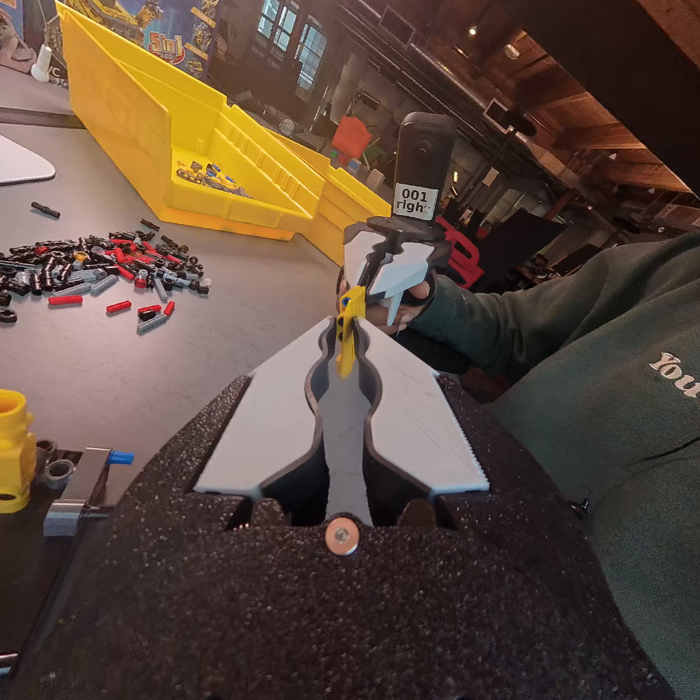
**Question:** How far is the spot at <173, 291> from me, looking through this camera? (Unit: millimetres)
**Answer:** Approximately 247 mm.

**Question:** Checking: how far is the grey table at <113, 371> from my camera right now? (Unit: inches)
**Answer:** Approximately 6.8 in.

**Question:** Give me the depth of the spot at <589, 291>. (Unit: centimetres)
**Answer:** Approximately 34.9 cm.

